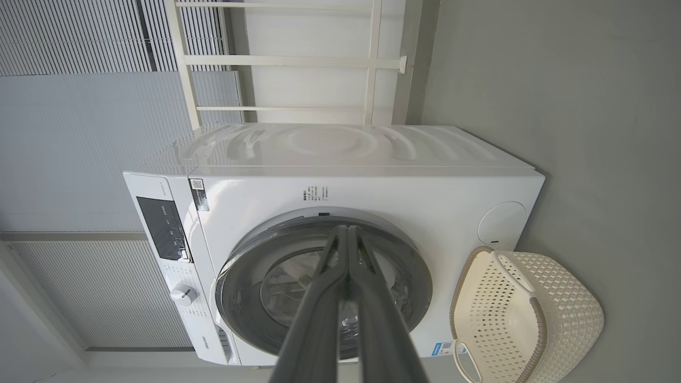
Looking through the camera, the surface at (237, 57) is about 98.8 centimetres away.
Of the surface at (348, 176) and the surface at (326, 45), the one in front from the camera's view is the surface at (348, 176).
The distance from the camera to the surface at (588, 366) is 41.8 centimetres.
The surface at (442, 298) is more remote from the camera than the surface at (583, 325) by 26.1 centimetres.
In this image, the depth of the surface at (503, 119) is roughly 64.6 centimetres.
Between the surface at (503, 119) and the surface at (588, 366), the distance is 52.6 centimetres.
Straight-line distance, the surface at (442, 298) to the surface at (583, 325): 29.2 centimetres.
